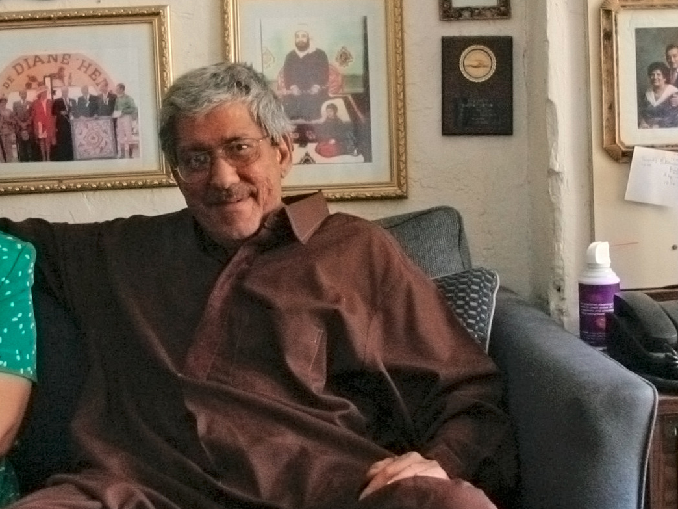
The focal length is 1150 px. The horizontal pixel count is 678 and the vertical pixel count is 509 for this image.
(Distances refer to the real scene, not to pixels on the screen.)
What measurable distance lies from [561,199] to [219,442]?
775 mm

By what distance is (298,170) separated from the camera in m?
2.21

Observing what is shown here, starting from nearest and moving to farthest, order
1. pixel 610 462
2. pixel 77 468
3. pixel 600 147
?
pixel 610 462 → pixel 77 468 → pixel 600 147

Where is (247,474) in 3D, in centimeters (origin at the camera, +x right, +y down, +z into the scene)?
(-12, 29, 159)

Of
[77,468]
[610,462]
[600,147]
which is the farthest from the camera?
[600,147]

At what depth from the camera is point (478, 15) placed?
217 cm

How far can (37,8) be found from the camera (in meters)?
2.18

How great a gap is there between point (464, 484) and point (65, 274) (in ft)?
2.51

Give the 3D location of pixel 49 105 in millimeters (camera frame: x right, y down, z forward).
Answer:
(-549, -284, 2191)

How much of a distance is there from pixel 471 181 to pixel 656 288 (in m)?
0.43

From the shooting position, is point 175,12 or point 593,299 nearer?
point 593,299

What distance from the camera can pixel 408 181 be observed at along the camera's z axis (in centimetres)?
222

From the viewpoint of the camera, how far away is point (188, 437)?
1639 millimetres

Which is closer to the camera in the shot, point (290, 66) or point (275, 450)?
point (275, 450)

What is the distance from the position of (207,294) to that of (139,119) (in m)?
0.59

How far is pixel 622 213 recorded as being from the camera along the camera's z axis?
199 centimetres

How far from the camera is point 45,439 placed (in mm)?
1825

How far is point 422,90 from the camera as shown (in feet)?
7.24

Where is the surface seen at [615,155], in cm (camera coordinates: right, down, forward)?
(49, -17, 199)

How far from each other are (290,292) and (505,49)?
2.51 feet

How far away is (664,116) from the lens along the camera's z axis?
1984 millimetres

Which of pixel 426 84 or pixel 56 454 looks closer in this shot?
pixel 56 454

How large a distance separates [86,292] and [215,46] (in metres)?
0.59
